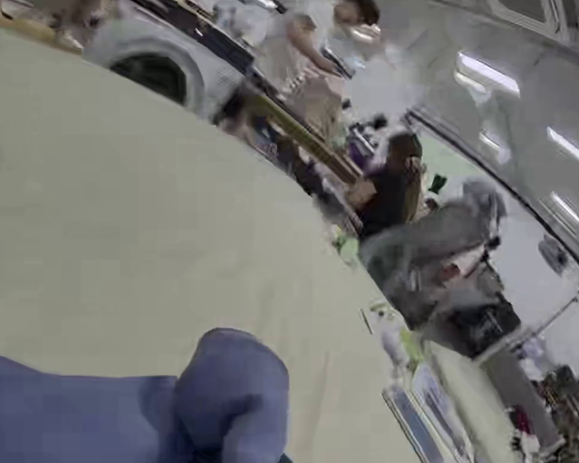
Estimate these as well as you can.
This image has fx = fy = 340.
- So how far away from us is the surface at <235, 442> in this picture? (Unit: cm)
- Depth: 9.2cm.
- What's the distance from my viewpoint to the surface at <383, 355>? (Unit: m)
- It's roughly 0.541m from the lens.
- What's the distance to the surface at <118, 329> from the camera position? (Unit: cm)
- Roughly 20.3cm from the viewpoint.
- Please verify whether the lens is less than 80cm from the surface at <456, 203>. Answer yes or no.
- no
